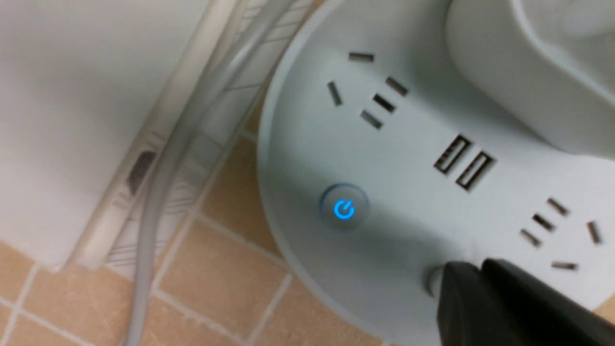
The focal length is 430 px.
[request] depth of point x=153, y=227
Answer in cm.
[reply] 17.7
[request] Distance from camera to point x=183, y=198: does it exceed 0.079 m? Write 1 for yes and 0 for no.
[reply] 1
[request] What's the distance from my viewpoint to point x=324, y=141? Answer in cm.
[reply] 14.3
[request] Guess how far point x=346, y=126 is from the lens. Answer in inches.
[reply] 5.6
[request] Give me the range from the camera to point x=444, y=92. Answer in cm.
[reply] 13.8
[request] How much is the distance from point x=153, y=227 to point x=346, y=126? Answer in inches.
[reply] 3.6
